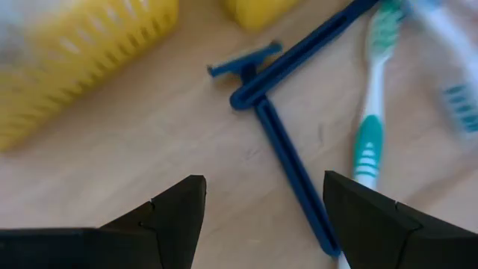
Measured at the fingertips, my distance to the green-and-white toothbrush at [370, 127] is 7.0 centimeters.
